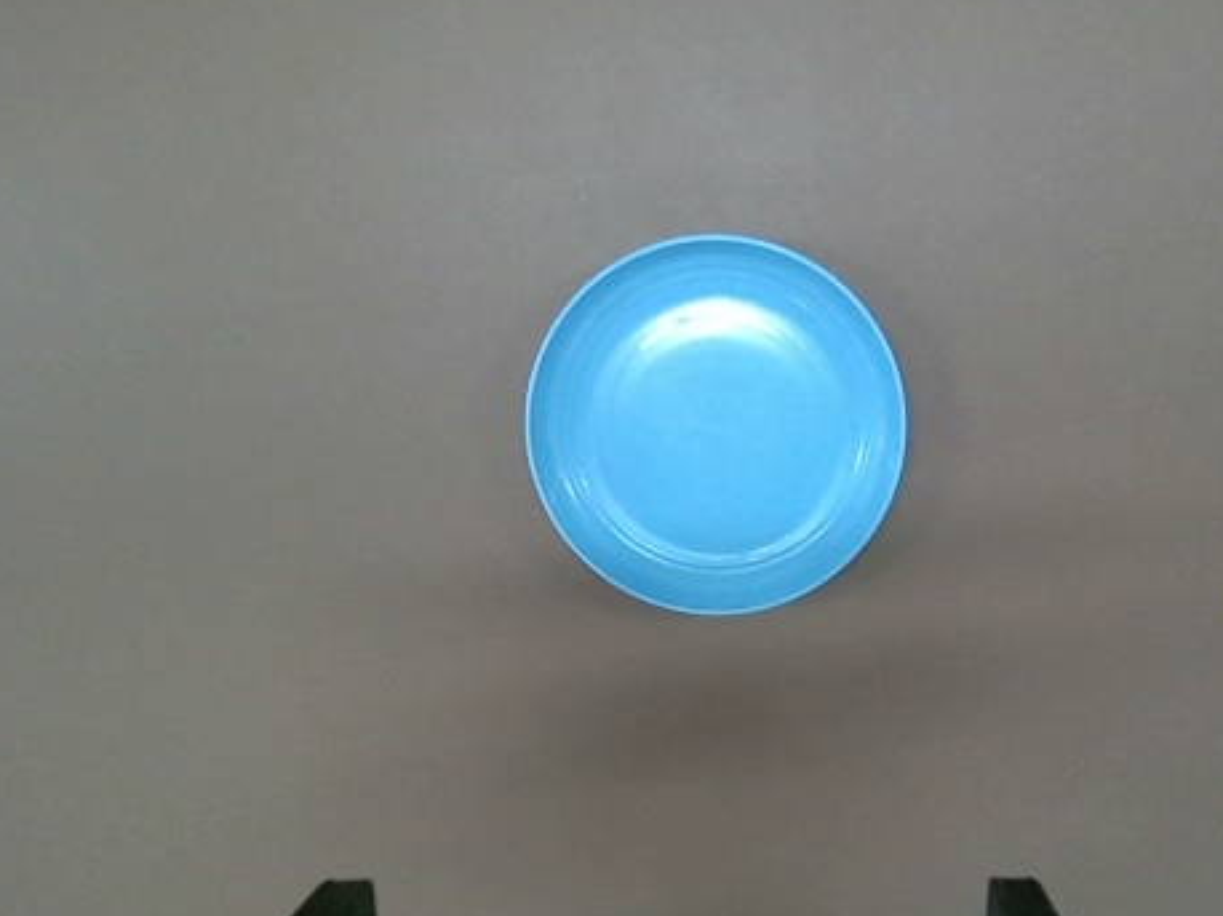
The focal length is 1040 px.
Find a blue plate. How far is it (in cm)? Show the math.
Location: (716, 385)
Edges: (527, 424), (903, 424)
Apparent size = 903 - 527 = 376 px
Actual size ≈ 19.6 cm
Distance from the camera = focal length · actual size / apparent size = 1040 · 19.6 / 376 = 54.2 cm
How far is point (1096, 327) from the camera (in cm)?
55.2
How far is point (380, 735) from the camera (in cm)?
59.1
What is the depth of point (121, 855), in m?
0.604
